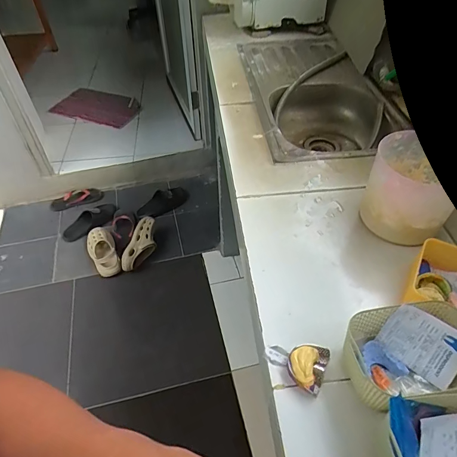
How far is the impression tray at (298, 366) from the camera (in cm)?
53.1
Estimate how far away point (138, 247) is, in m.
1.668
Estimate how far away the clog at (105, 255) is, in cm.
172.4
